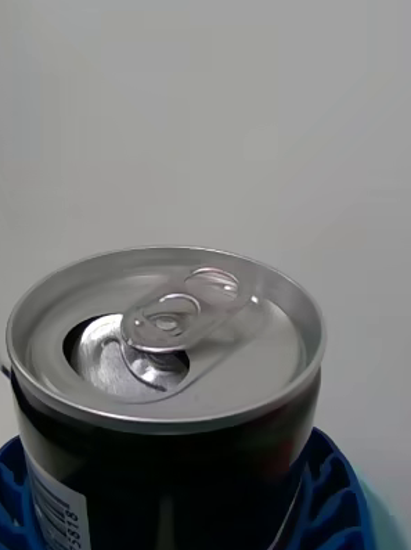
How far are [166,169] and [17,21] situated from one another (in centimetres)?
24.0

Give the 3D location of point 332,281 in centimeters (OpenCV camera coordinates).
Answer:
(7.2, 0.4, 31.8)

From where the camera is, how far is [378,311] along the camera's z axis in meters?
0.302

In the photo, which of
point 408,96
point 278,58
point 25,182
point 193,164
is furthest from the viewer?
point 25,182

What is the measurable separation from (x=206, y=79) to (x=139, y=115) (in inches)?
2.86

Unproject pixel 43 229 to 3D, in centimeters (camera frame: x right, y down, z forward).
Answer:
(-16.4, -4.6, 54.0)

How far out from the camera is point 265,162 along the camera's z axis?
330mm

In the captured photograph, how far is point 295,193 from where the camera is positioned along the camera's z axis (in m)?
0.320

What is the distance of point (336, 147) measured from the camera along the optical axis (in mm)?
295

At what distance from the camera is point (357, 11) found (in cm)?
26.7

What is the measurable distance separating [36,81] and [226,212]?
25.4 cm

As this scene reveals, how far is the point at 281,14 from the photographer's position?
29.6 centimetres

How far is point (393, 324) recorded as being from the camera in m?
0.298

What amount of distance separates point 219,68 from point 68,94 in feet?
0.578

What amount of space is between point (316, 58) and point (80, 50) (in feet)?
0.736

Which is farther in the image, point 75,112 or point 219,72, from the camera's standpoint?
point 75,112

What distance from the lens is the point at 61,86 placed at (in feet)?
1.508

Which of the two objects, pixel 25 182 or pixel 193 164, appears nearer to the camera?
pixel 193 164

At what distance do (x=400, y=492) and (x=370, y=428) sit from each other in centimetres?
3.8

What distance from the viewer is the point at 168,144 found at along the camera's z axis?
1.257 feet

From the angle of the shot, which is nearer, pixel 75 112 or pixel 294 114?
pixel 294 114

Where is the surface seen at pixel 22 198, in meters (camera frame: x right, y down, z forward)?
(-0.192, -0.080, 0.558)

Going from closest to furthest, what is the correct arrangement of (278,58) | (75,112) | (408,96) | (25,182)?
1. (408,96)
2. (278,58)
3. (75,112)
4. (25,182)
